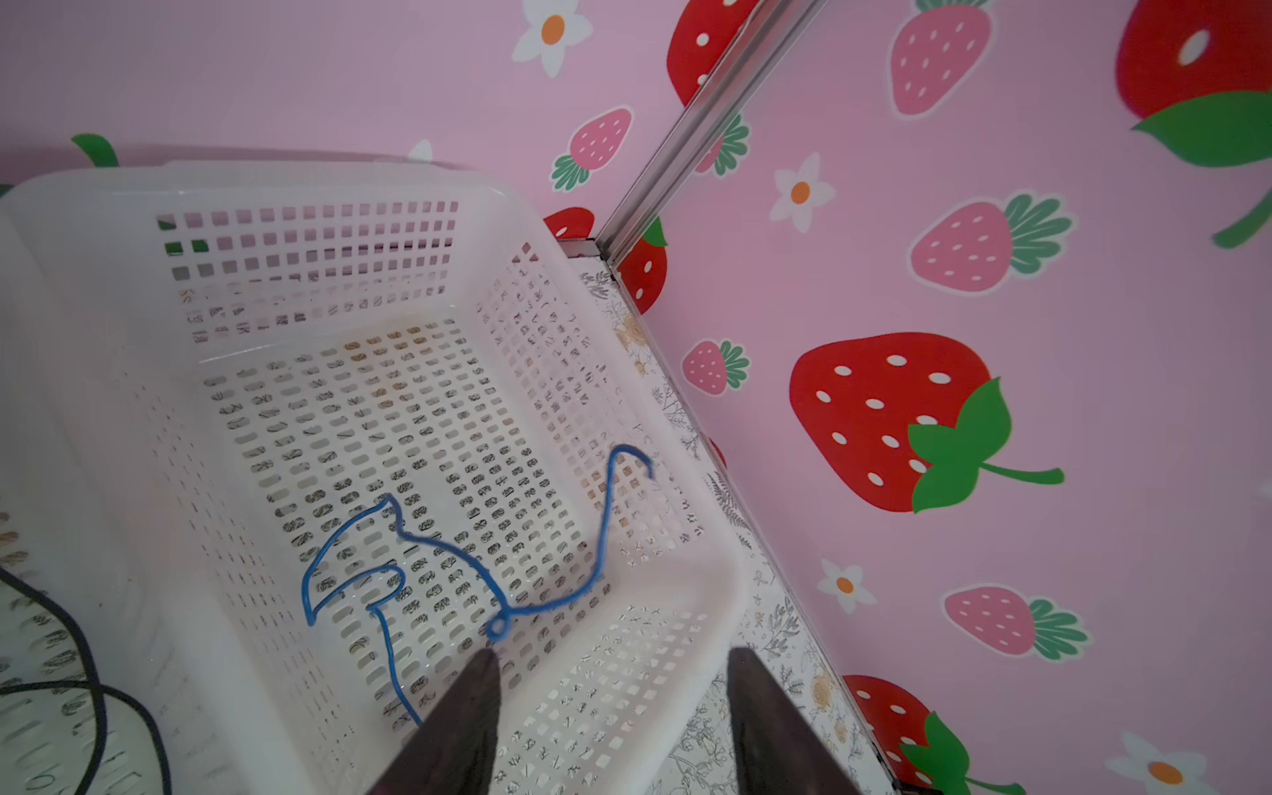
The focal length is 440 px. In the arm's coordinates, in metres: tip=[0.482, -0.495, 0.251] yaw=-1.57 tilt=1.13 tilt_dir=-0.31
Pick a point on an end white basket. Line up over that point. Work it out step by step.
End white basket: at (289, 340)
Spot straight below the gripper: (395, 711)
Error right in the image ≈ -0.116 m
Error up in the image ≈ 0.195 m
Image right, in the arm's axes = (cos(yaw), sin(yaw)) = (cos(-1.57), sin(-1.57)) = (0.001, -1.000)
Image up, in the arm's axes = (-sin(yaw), cos(yaw)) = (1.000, 0.001)
Move = error right × image right + error up × image up = -0.116 × (0.001, -1.000) + 0.195 × (1.000, 0.001) = (0.195, 0.116) m
New position = tip + move = (0.482, -0.495) + (0.195, 0.116) = (0.677, -0.379) m
Distance to move = √(0.195² + 0.116²) = 0.227 m
Lined up to begin with (within 0.02 m)? 0.227 ≥ 0.02, so no
